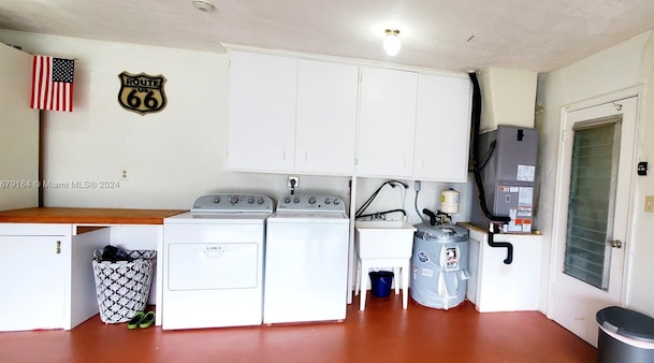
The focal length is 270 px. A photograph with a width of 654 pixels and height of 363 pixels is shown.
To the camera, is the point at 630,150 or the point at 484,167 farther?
the point at 484,167

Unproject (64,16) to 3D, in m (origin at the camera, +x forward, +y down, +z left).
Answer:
(2.14, -1.30, 2.07)

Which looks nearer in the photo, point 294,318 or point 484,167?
point 294,318

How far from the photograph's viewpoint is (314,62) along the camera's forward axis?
2555mm

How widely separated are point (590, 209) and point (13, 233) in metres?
4.66

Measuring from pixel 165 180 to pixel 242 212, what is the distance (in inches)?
35.4

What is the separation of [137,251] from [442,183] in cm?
336

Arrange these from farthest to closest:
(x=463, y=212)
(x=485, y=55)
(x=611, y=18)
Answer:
1. (x=463, y=212)
2. (x=485, y=55)
3. (x=611, y=18)

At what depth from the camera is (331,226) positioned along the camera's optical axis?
7.79 feet

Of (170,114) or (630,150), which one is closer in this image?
(630,150)

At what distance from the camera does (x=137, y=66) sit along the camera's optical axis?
2.63 m

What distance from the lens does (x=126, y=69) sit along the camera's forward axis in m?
2.62

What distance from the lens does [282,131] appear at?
8.31ft

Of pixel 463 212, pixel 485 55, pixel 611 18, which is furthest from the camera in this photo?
pixel 463 212

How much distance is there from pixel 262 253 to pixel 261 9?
186 cm

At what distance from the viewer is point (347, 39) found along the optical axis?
224 cm

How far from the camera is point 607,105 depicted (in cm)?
222

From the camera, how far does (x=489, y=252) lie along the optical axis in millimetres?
2678

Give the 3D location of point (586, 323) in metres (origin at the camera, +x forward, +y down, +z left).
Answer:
(2.27, 1.20, -2.19)

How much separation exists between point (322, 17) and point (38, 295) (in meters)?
3.04

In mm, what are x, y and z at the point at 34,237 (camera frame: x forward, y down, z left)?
(2050, 435, 2247)

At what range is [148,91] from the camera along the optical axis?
105 inches

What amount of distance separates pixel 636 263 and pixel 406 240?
162cm
